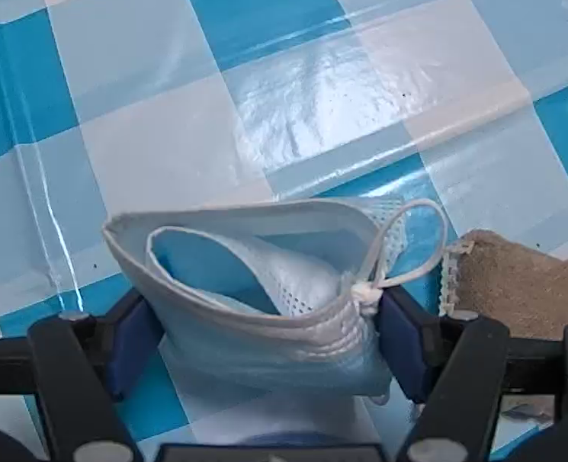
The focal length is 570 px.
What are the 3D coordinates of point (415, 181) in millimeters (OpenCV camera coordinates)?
(48, -17, 202)

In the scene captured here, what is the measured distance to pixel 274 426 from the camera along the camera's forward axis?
0.18m

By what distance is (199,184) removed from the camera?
19.6 cm

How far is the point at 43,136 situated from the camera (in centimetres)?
19.5

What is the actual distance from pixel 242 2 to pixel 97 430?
183 millimetres

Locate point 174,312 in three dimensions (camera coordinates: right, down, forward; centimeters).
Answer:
(-2.5, 2.0, 13.2)

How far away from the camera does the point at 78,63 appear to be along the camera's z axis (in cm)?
20.1

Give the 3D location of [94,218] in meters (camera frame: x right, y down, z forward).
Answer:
(-0.066, -0.003, 0.191)

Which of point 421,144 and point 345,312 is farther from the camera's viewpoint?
point 421,144

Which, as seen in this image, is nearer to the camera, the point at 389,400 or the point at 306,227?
the point at 306,227

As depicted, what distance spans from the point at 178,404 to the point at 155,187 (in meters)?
0.07

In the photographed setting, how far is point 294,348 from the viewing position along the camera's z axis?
131 millimetres

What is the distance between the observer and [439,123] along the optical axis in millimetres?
207

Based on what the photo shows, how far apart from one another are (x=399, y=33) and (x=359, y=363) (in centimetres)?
13.5

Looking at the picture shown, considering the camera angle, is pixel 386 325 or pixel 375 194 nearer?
pixel 386 325

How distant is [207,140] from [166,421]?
99 mm

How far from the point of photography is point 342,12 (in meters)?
0.21

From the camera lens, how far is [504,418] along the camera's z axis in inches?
7.44

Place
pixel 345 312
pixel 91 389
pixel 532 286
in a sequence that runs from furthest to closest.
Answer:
1. pixel 532 286
2. pixel 345 312
3. pixel 91 389

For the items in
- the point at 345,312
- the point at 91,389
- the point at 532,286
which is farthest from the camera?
the point at 532,286

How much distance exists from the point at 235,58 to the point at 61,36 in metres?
0.07

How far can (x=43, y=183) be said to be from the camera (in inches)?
7.54

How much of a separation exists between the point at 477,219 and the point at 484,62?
65mm
